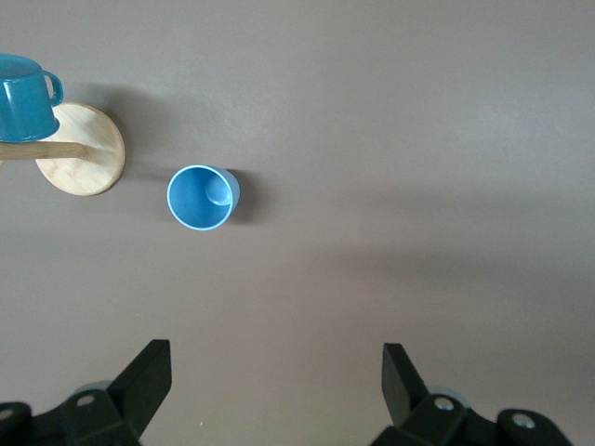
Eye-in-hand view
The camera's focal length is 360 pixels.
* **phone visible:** no
